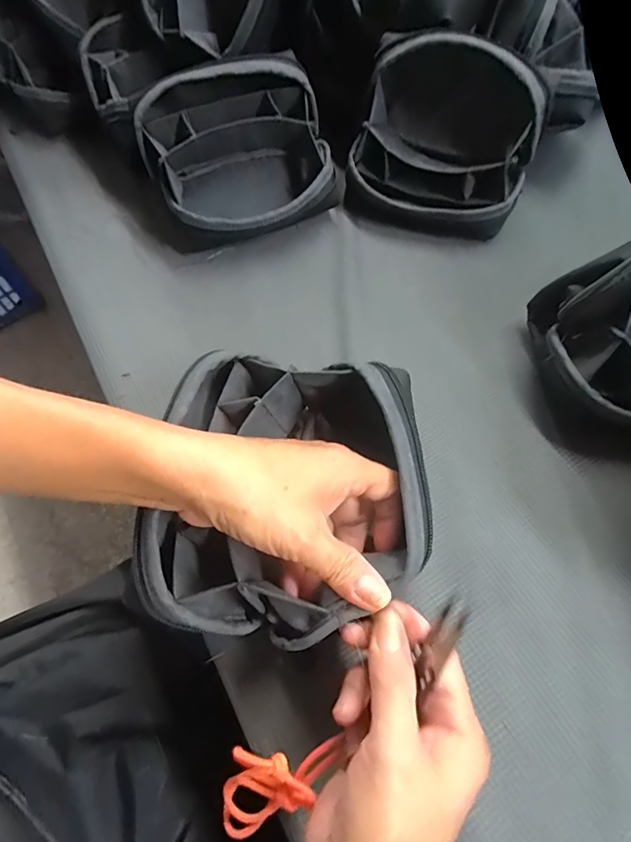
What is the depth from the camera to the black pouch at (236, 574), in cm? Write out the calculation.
Edges: (136, 515), (432, 517)
True size parallel to the image plane ≈ 16.8 cm
Apparent size = sqrt((432 - 136)^2 + (517 - 515)^2) = 296 px
Focal length ≈ 450 px
Distance = focal length * true size / apparent size = 450 * 16.8 / 296 = 25.5 cm
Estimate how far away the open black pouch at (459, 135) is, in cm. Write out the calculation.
Edges: (478, 36), (421, 229)
True size parallel to the image plane ≈ 18.5 cm
Apparent size = sqrt((478 - 421)^2 + (229 - 36)^2) = 201 px
Distance = focal length * true size / apparent size = 450 * 18.5 / 201 = 41.4 cm
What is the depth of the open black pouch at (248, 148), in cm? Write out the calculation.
Edges: (142, 161), (317, 108)
True size parallel to the image plane ≈ 16.7 cm
Apparent size = sqrt((317 - 142)^2 + (161 - 108)^2) = 183 px
Distance = focal length * true size / apparent size = 450 * 16.7 / 183 = 41.1 cm
